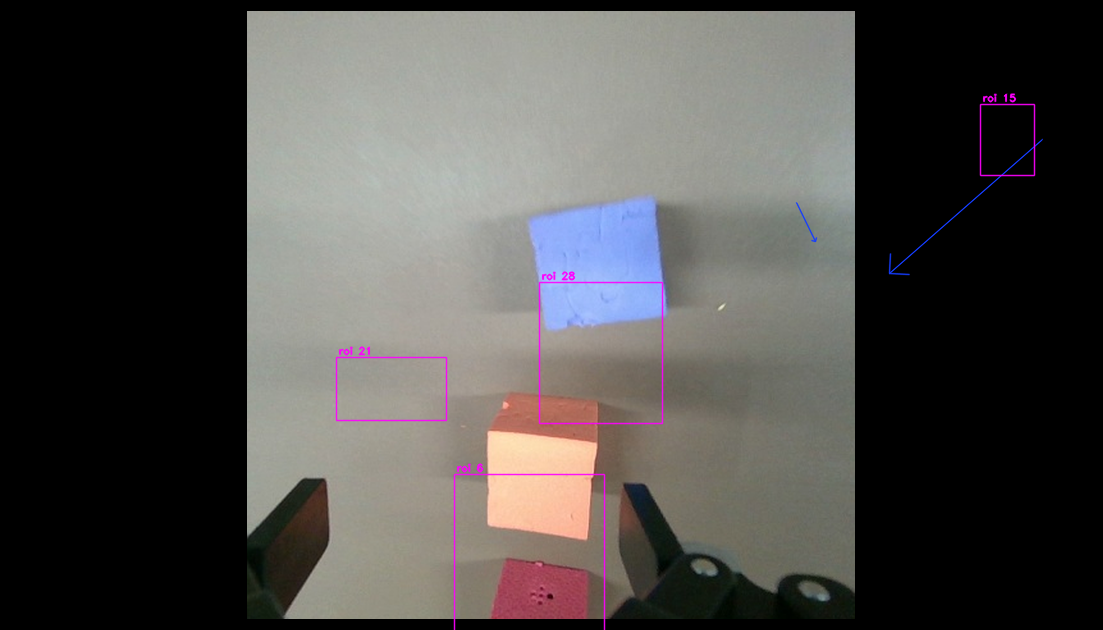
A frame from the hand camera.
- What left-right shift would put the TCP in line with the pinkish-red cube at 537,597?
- right: 1.2 inches
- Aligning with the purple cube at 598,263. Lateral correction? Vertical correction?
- right: 2.2 inches, then up: 3.3 inches
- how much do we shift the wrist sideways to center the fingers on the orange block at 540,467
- right: 1.2 inches
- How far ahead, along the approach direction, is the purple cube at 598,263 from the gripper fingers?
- 3.6 inches
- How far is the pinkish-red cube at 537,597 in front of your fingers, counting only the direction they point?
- 6.0 inches
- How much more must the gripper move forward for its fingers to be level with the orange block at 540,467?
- 4.2 inches
